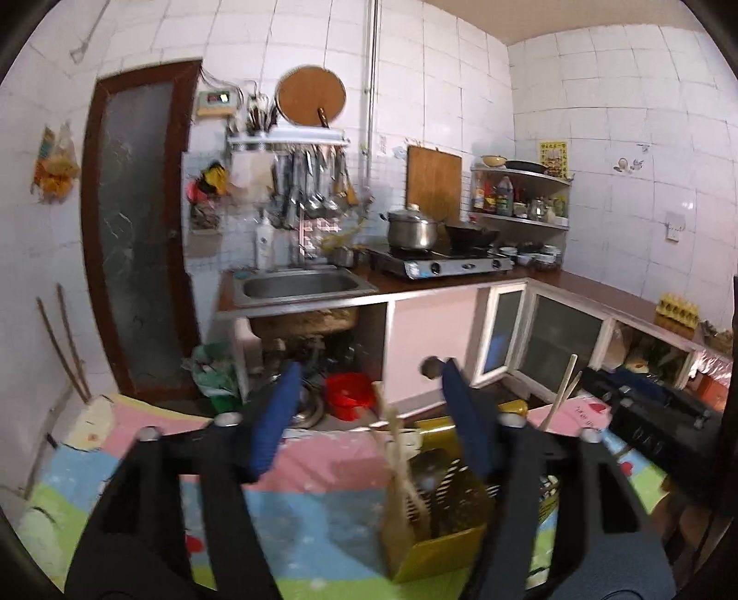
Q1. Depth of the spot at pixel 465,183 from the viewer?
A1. 179cm.

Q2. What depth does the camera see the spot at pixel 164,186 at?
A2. 104cm.

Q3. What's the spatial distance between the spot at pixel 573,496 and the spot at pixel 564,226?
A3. 210cm.

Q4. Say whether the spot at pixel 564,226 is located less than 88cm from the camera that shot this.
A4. No.

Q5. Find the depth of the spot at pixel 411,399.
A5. 140cm.

